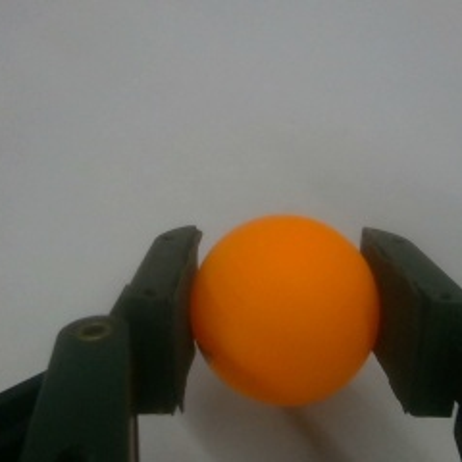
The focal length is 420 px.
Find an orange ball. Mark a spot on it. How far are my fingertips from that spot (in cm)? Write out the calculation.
Where the fingertips would meet: pixel (272, 255), depth ≈ 11.2 cm
Orange ball: pixel (283, 308), depth ≈ 7.2 cm
Ahead = object depth - fingertip depth = 7.2 - 11.2 = -4.0 cm
Right of the fingertips ≈ -0.1 cm
Down from the fingertips ≈ 0.7 cm
Total distance = √(ahead² + right² + down²) = √((-4.0)² + (-0.1)² + 0.7²) = 4.1 cm
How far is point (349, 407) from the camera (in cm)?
12.0
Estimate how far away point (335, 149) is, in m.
0.174
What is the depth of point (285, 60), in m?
0.207
